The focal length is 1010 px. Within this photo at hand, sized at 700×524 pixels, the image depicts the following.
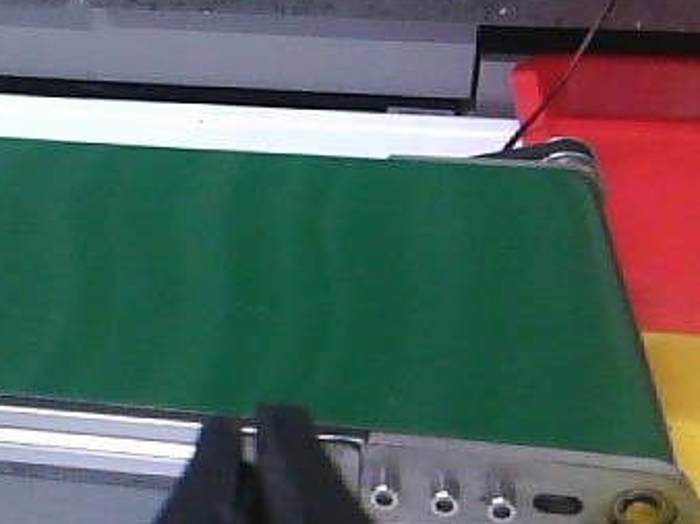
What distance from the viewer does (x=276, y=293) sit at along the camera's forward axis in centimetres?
30.7

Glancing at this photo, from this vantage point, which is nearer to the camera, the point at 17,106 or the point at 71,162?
the point at 71,162

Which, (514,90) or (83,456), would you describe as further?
(514,90)

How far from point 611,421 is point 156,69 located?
1.290ft

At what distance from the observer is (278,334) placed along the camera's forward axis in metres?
0.291

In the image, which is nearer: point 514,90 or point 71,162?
point 71,162

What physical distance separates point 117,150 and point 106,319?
10.9 centimetres

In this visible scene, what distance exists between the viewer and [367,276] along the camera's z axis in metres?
0.316

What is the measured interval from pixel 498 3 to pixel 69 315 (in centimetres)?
31.9

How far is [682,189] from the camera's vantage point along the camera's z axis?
50.1 cm

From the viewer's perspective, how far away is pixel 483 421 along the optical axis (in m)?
0.261

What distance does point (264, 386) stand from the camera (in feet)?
0.890

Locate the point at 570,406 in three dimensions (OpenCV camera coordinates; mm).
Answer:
(56, 37, 267)

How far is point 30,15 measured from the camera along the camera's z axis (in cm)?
56.5

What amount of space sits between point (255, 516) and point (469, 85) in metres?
0.500

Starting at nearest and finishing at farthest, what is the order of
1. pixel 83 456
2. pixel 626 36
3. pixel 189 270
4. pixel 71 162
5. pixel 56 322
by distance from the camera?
1. pixel 83 456
2. pixel 56 322
3. pixel 189 270
4. pixel 71 162
5. pixel 626 36

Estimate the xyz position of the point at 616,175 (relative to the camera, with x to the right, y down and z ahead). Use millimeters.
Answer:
(130, -43, 512)

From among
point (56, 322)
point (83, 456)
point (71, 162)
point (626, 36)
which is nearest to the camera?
point (83, 456)

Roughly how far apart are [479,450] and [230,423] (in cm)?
14.8

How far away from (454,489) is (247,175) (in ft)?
0.510

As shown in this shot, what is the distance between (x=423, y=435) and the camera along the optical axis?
0.841ft

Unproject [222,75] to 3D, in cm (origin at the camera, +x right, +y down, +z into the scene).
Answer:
(-7.4, -10.8, 57.9)

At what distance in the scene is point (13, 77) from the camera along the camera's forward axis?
1.941ft
